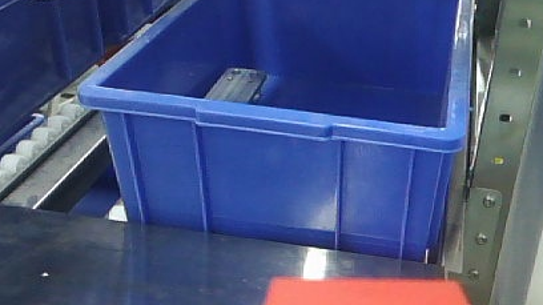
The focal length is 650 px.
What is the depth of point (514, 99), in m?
0.697
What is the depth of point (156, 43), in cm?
71.5
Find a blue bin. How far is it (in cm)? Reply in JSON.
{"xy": [337, 160], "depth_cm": 60.2}
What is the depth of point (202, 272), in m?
0.597
